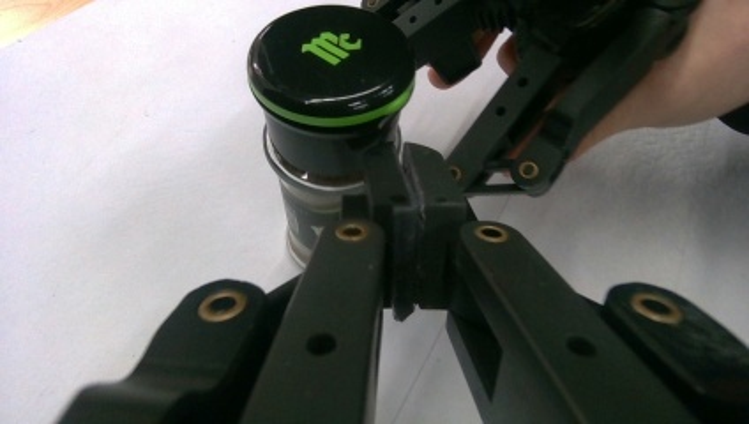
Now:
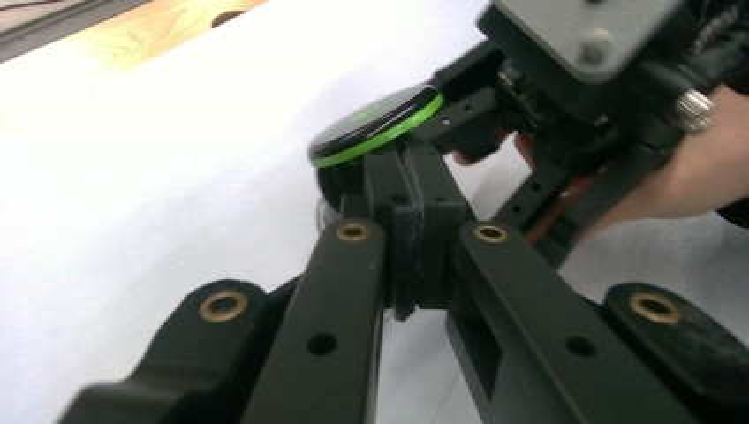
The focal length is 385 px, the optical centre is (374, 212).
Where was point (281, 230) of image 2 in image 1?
[245, 179]
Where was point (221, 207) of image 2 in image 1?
[176, 159]
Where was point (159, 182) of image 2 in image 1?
[104, 137]
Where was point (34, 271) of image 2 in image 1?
out of view
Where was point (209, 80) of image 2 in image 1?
[156, 24]
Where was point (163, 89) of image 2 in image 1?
[103, 36]
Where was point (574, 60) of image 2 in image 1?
out of view
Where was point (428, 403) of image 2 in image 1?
[415, 352]
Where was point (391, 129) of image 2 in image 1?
moved
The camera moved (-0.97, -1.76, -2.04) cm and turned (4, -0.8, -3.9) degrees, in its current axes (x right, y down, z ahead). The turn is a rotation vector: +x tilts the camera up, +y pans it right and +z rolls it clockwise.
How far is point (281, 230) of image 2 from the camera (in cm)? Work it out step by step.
Match in image 1: (245, 179)
Lens distortion: small
Without the rotation = (245, 179) rotated by (-4, 0.8, 3.9) degrees = (253, 198)
Shift in y = 198 − 230 = -32 px
Pixels from centre = 198 − 212 = -14 px
Depth = (focal length × move down − pixels from centre × move ahead) ÷ shift = (385 × (-1.76) − (-14) × (-2.04)) ÷ (-32) = (-677.6 − 28.56) ÷ (-32) = -706.16 ÷ (-32) = 22.1 cm
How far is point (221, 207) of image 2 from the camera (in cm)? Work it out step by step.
Match in image 1: (176, 159)
Lens distortion: small
Without the rotation = (176, 159) rotated by (-4, 0.8, 3.9) degrees = (187, 174)
Shift in x = 187 − 221 = -34 px
Pixels from centre = 187 − 374 = -187 px
Depth = (focal length × move right − pixels from centre × move ahead) ÷ shift = (385 × (-0.97) − (-187) × (-2.04)) ÷ (-34) = (-373.45 − 381.48) ÷ (-34) = -754.93 ÷ (-34) = 22.2 cm
